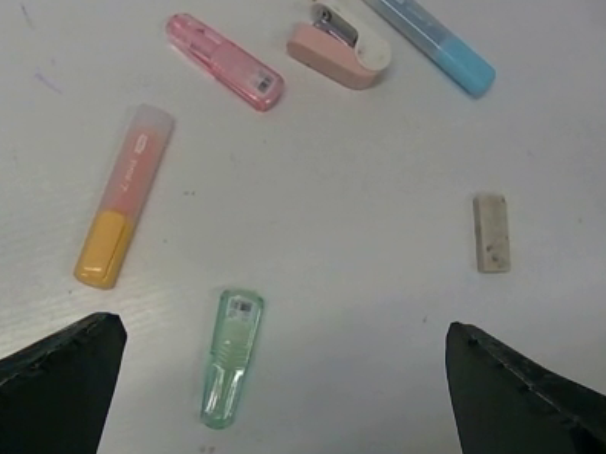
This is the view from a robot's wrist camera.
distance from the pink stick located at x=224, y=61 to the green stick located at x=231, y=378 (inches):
8.0
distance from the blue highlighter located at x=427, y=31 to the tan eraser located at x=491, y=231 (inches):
5.8
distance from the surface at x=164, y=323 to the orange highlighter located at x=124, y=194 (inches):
3.2
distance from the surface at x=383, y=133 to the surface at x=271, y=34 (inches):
4.0
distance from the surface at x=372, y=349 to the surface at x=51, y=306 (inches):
7.9
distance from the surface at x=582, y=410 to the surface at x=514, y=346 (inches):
13.7
